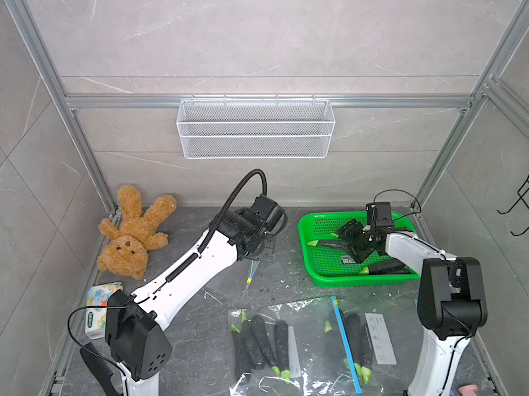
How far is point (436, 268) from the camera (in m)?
0.563
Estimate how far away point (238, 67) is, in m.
0.874
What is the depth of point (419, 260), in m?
0.627
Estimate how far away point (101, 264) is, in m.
0.996
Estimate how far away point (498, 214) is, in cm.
83.8
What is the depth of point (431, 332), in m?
0.586
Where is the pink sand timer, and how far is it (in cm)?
(471, 393), 79.8 cm
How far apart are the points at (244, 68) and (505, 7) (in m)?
0.647
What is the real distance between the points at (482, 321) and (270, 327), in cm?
51.7
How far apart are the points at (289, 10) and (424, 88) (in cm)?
45.2
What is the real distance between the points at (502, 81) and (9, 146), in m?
1.267
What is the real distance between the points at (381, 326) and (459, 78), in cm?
73.5
